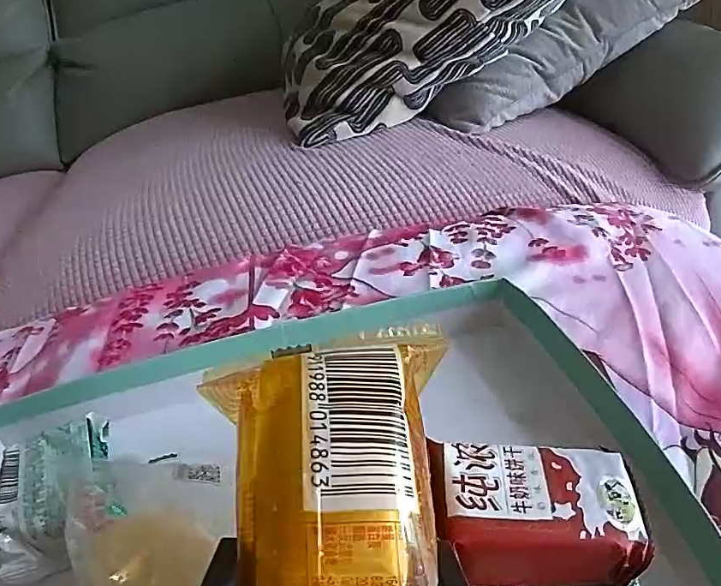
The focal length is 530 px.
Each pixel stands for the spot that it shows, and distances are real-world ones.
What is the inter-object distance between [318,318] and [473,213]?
0.216 meters

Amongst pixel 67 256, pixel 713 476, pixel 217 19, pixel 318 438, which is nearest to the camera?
pixel 318 438

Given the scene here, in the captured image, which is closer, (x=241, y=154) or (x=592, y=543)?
(x=592, y=543)

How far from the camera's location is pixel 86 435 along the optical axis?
20.5cm

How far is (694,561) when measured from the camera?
0.151 m

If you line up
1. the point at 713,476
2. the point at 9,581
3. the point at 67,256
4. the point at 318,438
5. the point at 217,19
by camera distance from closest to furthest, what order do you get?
1. the point at 318,438
2. the point at 9,581
3. the point at 713,476
4. the point at 67,256
5. the point at 217,19

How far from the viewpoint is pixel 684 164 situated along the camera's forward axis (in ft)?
1.693

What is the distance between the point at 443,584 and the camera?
0.092 m

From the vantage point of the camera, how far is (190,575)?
0.434ft

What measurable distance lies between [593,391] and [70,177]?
27.75 inches

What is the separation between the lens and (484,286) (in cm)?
27.8

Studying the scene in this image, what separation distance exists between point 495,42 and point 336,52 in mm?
162

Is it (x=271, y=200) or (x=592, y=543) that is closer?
(x=592, y=543)

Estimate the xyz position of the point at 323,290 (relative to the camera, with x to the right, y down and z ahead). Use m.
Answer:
(-0.023, -0.002, 0.330)

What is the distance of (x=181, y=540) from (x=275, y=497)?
0.061m

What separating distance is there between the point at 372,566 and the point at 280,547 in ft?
0.064

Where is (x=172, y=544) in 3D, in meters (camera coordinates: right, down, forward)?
(-0.058, 0.075, 0.141)

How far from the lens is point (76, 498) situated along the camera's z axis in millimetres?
167

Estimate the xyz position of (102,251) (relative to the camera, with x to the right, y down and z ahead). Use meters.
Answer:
(-0.219, -0.045, 0.417)

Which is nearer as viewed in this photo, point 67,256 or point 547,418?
point 547,418

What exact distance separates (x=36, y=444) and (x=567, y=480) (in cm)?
22.1

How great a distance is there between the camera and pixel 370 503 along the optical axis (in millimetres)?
99

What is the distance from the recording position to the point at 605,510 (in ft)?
0.437
